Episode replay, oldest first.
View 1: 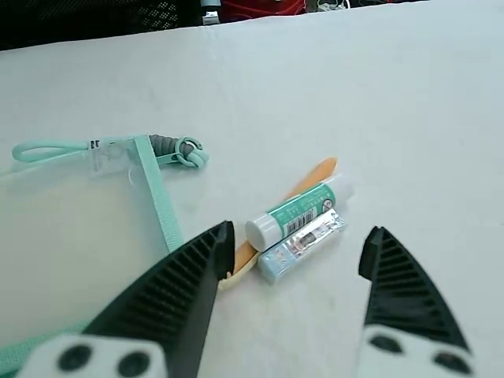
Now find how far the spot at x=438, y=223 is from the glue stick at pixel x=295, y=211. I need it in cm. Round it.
Roughly 10 cm
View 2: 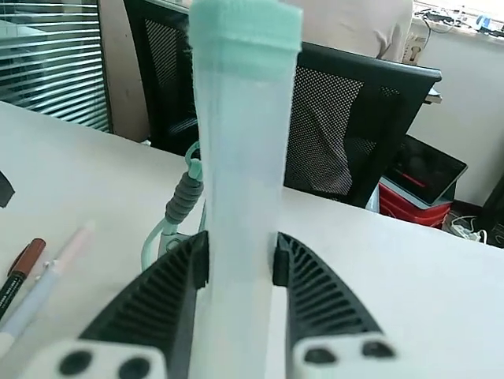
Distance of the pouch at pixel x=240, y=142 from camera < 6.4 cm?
No
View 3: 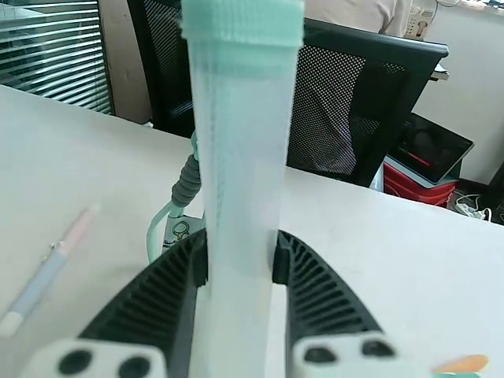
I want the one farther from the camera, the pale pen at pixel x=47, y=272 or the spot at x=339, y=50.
The spot at x=339, y=50
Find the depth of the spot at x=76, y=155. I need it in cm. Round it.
Roughly 36 cm
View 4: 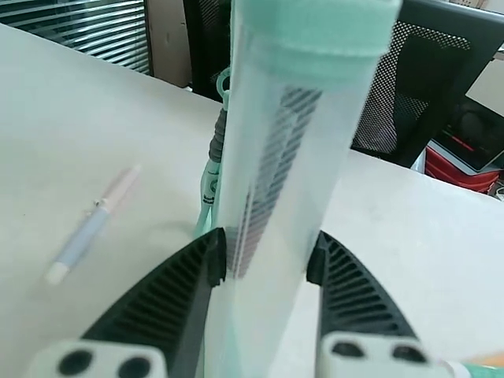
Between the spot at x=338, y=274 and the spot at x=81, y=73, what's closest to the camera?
The spot at x=338, y=274
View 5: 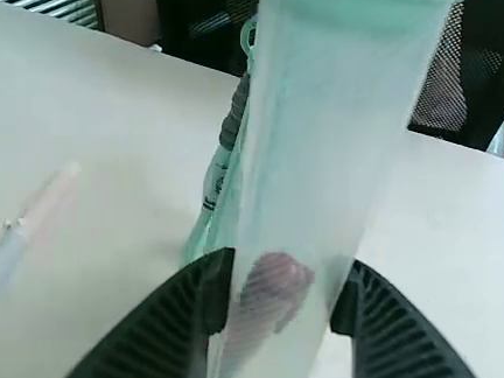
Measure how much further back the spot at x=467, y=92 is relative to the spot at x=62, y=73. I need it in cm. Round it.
Roughly 19 cm
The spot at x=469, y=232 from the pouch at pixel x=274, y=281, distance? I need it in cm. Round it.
Roughly 27 cm
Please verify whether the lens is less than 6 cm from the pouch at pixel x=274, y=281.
No
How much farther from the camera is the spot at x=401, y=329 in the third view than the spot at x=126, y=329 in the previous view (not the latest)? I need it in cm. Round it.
18 cm
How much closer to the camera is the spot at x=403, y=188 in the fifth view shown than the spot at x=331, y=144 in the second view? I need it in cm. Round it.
25 cm
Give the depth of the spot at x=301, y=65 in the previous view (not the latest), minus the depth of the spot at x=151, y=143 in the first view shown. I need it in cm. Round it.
-18 cm
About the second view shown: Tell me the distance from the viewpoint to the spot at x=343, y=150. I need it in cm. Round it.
Roughly 62 cm
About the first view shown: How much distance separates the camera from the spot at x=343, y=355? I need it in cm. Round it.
Roughly 19 cm
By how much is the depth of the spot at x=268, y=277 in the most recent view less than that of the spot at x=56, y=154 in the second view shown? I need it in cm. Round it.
31 cm
